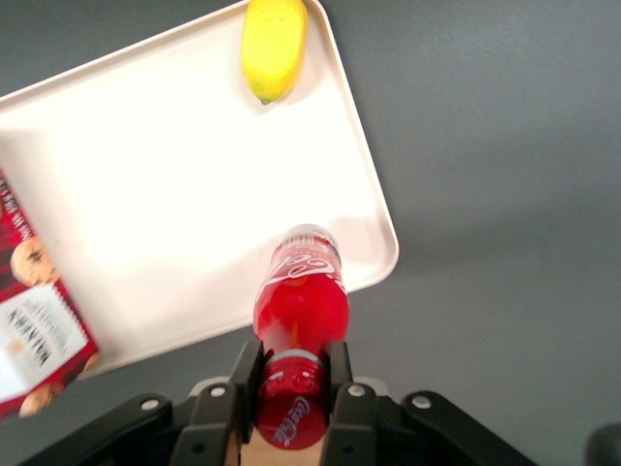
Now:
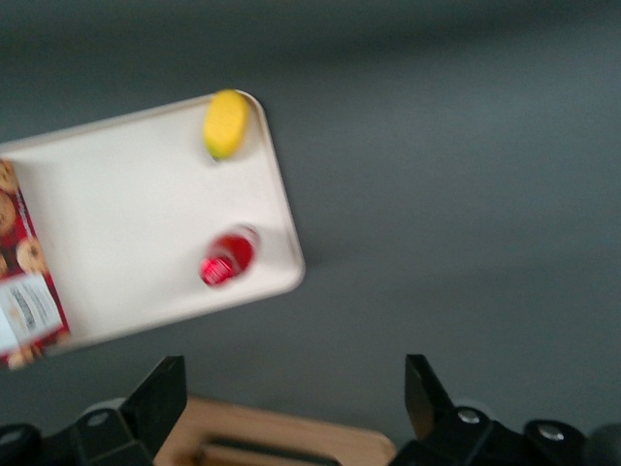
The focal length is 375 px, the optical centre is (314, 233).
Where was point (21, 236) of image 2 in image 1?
[13, 238]
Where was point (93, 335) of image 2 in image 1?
[128, 352]
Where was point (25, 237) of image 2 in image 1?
[19, 238]
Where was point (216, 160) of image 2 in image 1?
[266, 105]
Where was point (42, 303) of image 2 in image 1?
[54, 323]
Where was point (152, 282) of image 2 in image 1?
[194, 283]
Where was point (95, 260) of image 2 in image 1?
[116, 259]
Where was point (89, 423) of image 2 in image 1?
on the gripper
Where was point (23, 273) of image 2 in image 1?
[24, 287]
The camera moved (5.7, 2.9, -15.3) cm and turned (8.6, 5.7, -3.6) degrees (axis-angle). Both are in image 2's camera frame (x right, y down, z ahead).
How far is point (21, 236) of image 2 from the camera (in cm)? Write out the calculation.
Same point in image 1: (13, 238)
Lens distortion: small
With the camera's turn undone = (13, 238) rotated by (-8.6, -5.7, 3.6) degrees = (-59, 276)
Disparity in x = -59 - 21 = -80 px
Pixels from centre = -59 - 314 = -373 px
Depth = (focal length * move right - pixels from centre * move ahead) / disparity = (375 * 5.7 - (-373) * (-15.3)) / (-80) = (2137.5 - 5706.9) / (-80) = -3569.4 / (-80) = 44.6 cm
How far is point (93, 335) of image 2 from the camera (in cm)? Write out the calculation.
Same point in image 1: (128, 352)
Lens distortion: small
With the camera's turn undone = (128, 352) rotated by (-8.6, -5.7, 3.6) degrees = (55, 412)
Disparity in y = 412 - 335 = 77 px
Pixels from centre = 412 - 233 = 179 px
Depth = (focal length * move down - pixels from centre * move ahead) / disparity = (375 * 2.9 - 179 * (-15.3)) / 77 = (1087.5 - (-2738.7)) / 77 = 3826.2 / 77 = 49.7 cm
